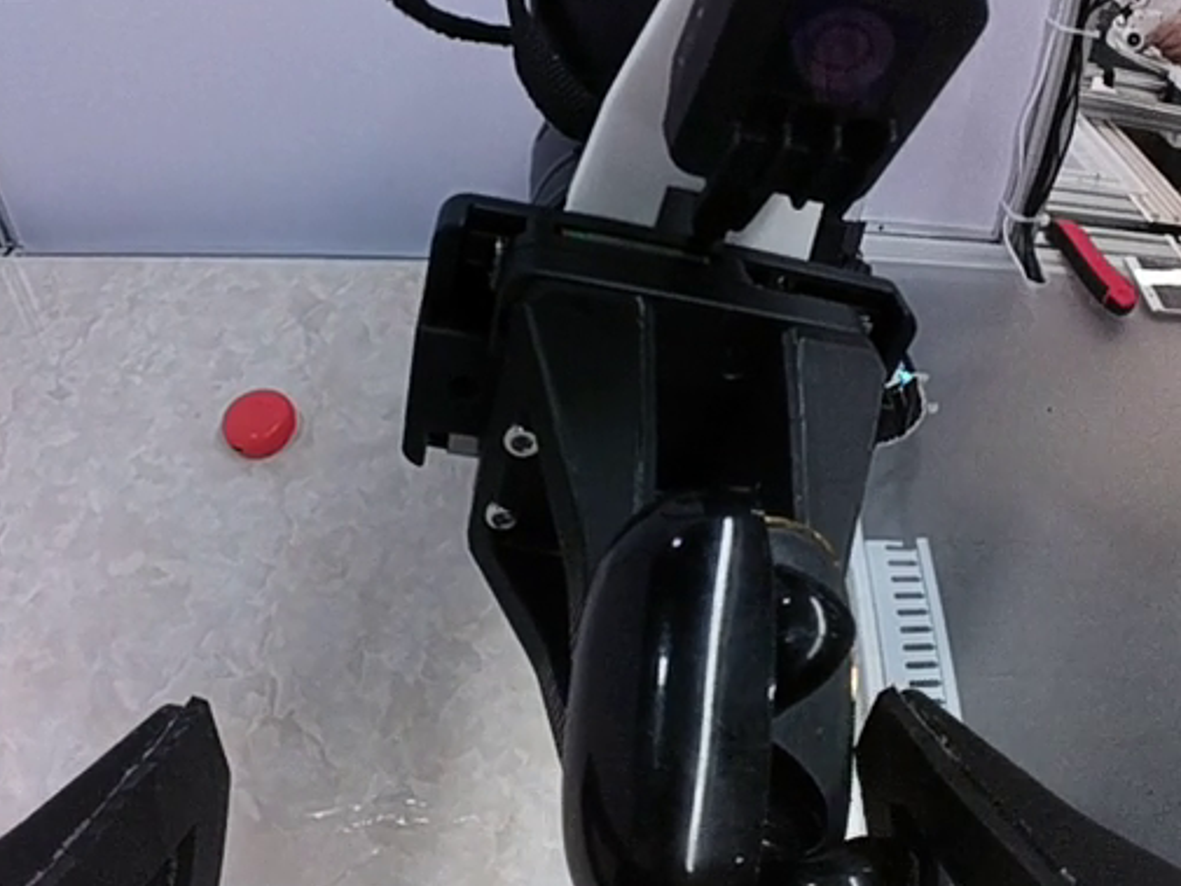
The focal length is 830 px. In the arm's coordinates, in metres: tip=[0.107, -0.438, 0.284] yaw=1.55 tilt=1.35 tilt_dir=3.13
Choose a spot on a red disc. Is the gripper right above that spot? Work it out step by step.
Red disc: pixel (263, 417)
Where the gripper would land: below the picture
Offset right in the picture ~ -0.182 m
Offset up in the picture ~ 0.326 m
Picture right, in the arm's axes = (cos(yaw), sin(yaw)) = (cos(1.55), sin(1.55)) = (0.021, 1.000)
Picture up, in the arm's axes = (-sin(yaw), cos(yaw)) = (-1.000, 0.021)
Move = offset right * picture right + offset up * picture up = -0.182 * (0.021, 1.000) + 0.326 * (-1.000, 0.021) = (-0.330, -0.175) m
Target = tip + move = (0.107, -0.438) + (-0.330, -0.175) = (-0.223, -0.613) m
Length of the move = sqrt((-0.330)**2 + (-0.175)**2) = 0.374 m
Lined up (within 0.02 m)? 0.374 >= 0.02, so no
